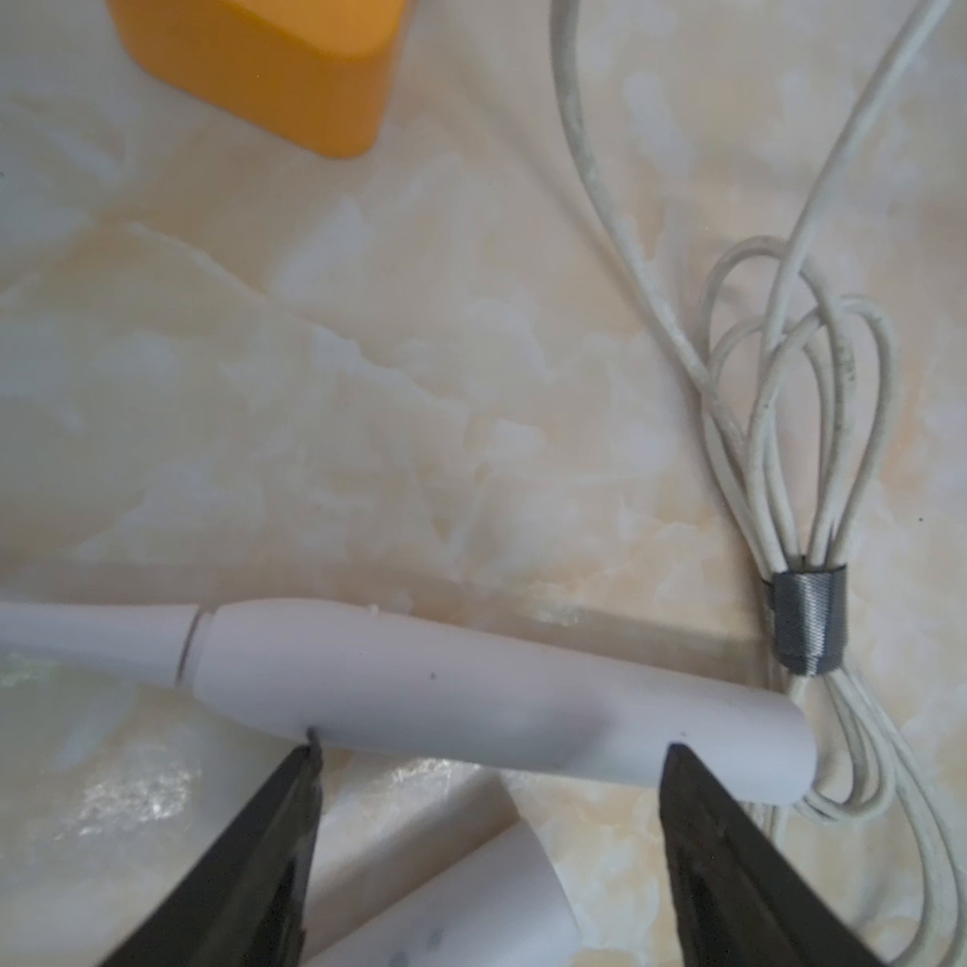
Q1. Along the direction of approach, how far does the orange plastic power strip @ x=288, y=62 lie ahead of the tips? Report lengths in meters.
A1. Approximately 0.042 meters.

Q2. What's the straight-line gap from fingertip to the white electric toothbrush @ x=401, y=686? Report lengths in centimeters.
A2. Approximately 2.3 centimeters.

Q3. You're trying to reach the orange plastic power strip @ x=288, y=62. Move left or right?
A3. Left.

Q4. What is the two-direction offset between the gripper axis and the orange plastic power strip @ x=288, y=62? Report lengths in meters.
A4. Left 0.032 meters, up 0.103 meters.

